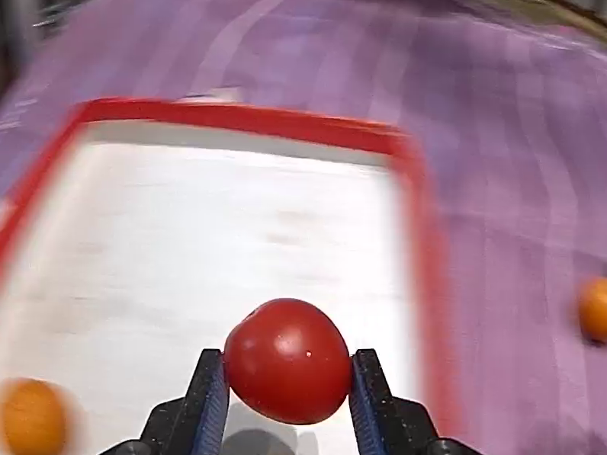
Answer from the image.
Prompt: If you cut the picture in two and binned the half with the part of the red-rimmed white tray at column 158, row 219, which half, right or left, did you bin? Return JSON.
Response: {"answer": "left"}

Prompt: Of the two upright gridlines in a rule-of-thirds overlay, which one, left or right, is closer to the red-rimmed white tray at column 158, row 219? Return JSON.
Response: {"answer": "left"}

